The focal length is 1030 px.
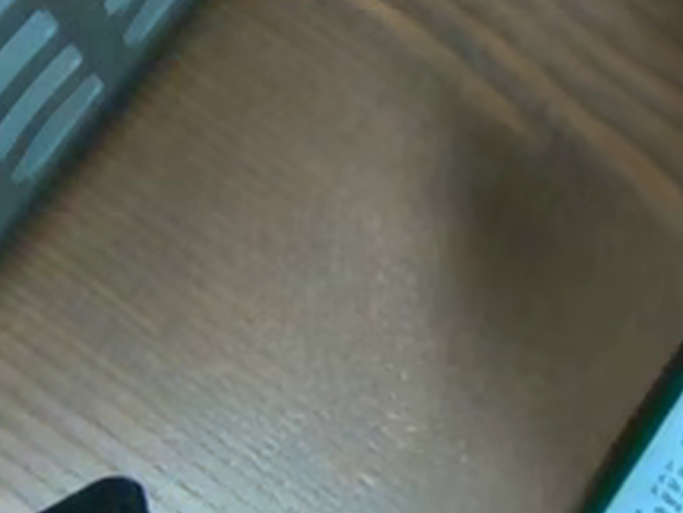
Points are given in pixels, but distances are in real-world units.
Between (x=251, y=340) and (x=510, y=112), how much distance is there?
0.297 feet

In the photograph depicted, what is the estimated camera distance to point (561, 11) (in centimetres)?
28.3

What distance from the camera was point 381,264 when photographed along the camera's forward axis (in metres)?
0.276

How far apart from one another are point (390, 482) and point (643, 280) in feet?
0.276

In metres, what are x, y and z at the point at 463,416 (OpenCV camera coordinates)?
(0.032, 0.041, 0.269)

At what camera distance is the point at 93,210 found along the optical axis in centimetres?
28.3

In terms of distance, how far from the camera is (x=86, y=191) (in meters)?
0.284

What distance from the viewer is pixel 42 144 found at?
0.750 ft

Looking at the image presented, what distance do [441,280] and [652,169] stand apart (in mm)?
66

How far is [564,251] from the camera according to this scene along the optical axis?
27.3 cm

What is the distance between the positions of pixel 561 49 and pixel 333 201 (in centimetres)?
7.6

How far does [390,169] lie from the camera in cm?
27.9

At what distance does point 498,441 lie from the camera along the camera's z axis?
267mm

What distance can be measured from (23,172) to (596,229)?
0.139 metres

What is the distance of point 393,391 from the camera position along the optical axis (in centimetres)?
27.1

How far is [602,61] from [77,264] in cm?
14.7

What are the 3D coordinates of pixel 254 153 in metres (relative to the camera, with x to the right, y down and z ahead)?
(-0.021, -0.027, 0.283)

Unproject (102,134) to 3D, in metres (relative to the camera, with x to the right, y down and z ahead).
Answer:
(-0.059, -0.032, 0.286)
